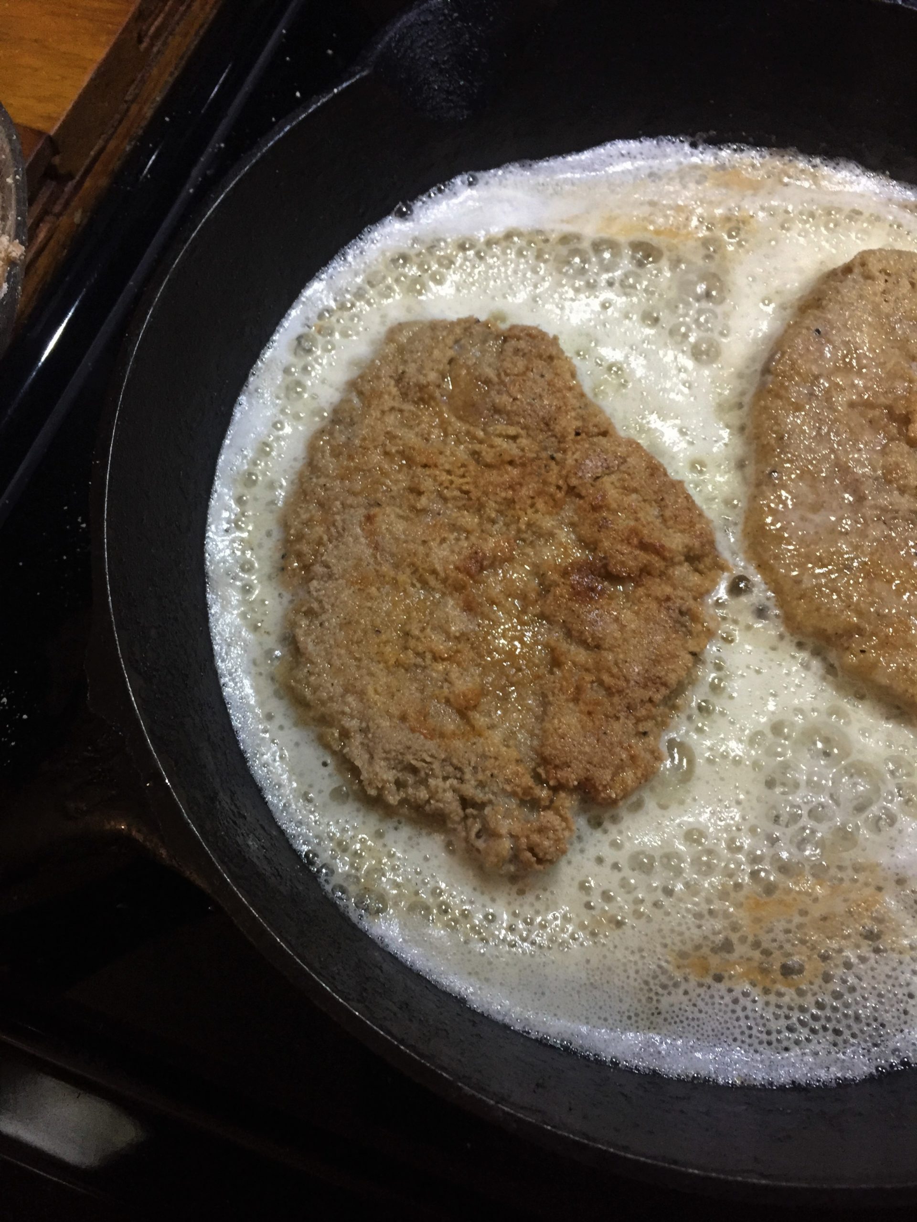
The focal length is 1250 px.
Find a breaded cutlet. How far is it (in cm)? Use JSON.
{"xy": [490, 587], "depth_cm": 31.6}
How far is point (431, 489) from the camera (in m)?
0.324
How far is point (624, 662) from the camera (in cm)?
31.0
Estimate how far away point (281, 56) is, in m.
0.366
